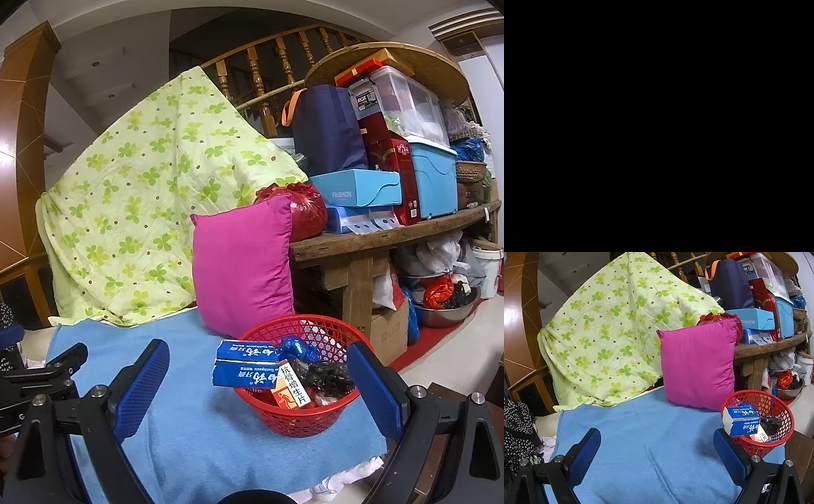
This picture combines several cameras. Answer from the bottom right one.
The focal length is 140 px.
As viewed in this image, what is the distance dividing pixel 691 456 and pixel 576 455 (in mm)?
397

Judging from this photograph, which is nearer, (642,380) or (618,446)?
(618,446)

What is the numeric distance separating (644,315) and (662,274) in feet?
1.391

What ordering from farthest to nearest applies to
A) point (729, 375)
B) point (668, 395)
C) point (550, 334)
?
point (550, 334)
point (668, 395)
point (729, 375)

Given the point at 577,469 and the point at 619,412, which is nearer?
the point at 577,469

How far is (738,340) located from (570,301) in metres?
1.345

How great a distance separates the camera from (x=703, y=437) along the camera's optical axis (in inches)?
17.30

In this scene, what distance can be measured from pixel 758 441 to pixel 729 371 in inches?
10.88

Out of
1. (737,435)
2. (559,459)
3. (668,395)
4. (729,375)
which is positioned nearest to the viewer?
(559,459)

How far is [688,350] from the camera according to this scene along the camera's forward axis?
0.546 m

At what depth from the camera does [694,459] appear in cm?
36.0

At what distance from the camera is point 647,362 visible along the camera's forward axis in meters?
1.106

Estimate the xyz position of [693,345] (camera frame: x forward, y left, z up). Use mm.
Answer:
(529, -136, 131)

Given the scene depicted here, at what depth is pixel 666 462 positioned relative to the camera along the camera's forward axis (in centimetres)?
37.5

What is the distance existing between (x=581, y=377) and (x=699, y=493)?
3.457 feet

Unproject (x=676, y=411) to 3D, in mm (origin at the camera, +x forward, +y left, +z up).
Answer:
(631, -83, -155)

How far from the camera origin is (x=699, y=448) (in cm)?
39.9

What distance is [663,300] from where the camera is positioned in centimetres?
78.1

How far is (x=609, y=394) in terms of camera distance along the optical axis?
98.7 cm

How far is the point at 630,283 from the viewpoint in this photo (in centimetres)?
97.3

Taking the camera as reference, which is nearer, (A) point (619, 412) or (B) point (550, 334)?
(A) point (619, 412)

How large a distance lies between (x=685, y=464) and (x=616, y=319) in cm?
113.1

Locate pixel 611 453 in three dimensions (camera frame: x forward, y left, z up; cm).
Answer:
(46.3, 19.0, -29.4)
